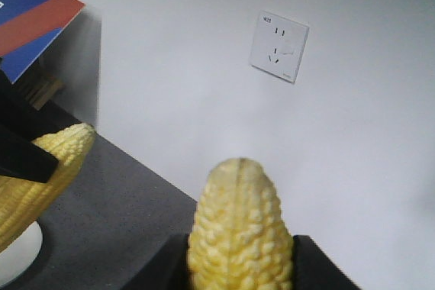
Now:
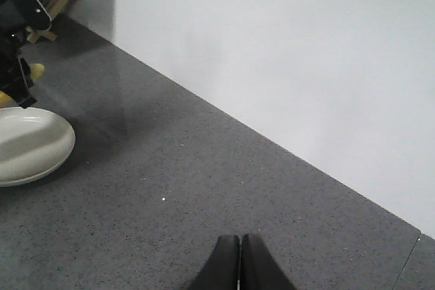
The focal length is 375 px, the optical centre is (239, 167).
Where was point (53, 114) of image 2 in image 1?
hidden
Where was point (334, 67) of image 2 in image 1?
[301, 175]
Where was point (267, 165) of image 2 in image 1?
hidden
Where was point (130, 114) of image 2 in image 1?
[105, 209]
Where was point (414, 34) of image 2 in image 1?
[371, 154]
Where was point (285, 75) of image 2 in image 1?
hidden
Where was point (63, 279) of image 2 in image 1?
out of view
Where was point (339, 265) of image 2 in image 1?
out of view
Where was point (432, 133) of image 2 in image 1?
[396, 244]
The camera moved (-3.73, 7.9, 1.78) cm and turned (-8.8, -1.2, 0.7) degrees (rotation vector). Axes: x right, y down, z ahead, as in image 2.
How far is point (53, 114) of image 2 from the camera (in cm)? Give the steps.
In image 1: hidden, so can't triangulate
Estimated depth ≈ 69.9 cm
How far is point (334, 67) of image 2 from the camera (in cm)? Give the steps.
In image 1: (301, 175)
Lens distortion: small
With the camera's turn undone = (301, 175) rotated by (8.8, 1.2, -0.7) degrees = (309, 116)
Shift in y = 116 - 67 = 49 px
Pixels from centre = 116 - 167 = -51 px
Depth = (focal length × move down - pixels from centre × move ahead) / shift = (375 × 7.9 - (-51) × 1.78) / 49 = (2962.5 - (-90.78)) / 49 = 3053.28 / 49 = 62.3 cm
